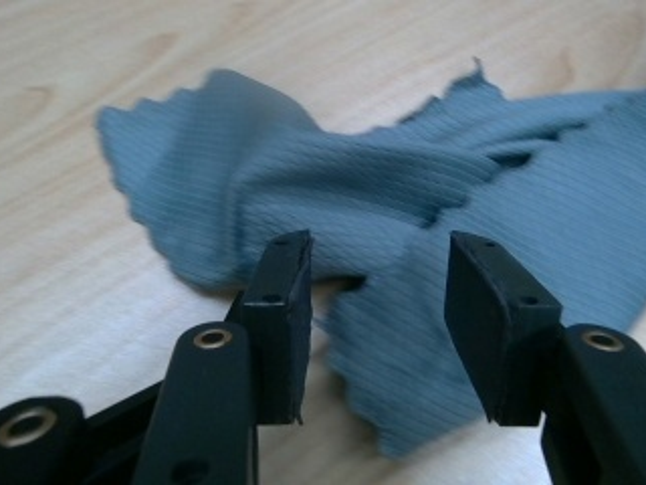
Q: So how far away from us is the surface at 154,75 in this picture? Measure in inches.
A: Depth: 7 inches.
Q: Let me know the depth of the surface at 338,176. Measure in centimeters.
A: About 12 centimeters.
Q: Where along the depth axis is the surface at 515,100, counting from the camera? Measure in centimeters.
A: About 16 centimeters from the camera.
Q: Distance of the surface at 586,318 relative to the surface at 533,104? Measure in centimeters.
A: Around 9 centimeters, point to point.
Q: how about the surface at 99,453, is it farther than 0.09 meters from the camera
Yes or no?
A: No
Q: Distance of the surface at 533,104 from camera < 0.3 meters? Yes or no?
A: Yes
